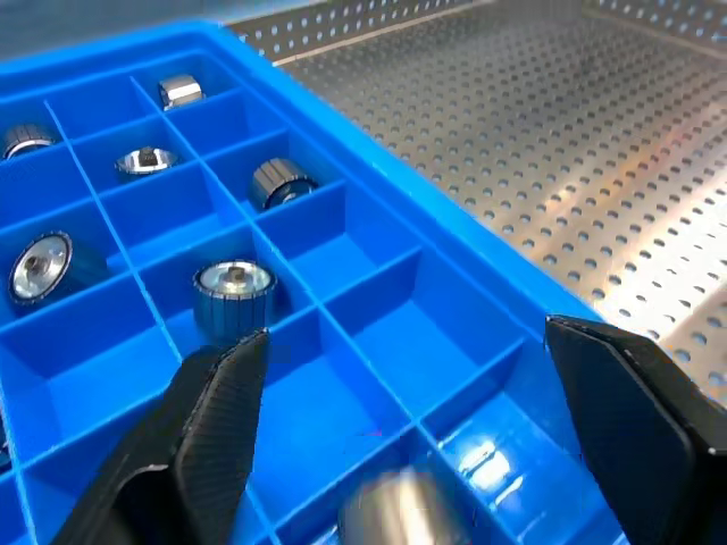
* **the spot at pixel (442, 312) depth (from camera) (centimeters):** 19
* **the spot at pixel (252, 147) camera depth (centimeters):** 23
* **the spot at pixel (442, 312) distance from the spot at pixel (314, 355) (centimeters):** 6
